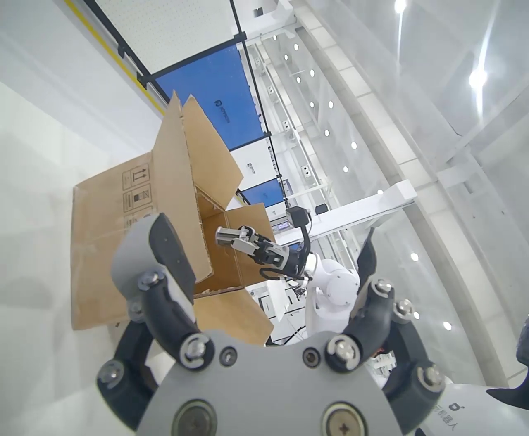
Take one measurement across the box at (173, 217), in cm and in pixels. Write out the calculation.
True size ~ 41.7 cm
Endpoints: (72, 213), (268, 221)
Apparent size = sqrt((268 - 72)**2 + (221 - 213)**2) = 196 px
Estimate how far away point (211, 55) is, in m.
1.984
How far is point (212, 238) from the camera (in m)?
0.566
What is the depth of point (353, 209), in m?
4.763
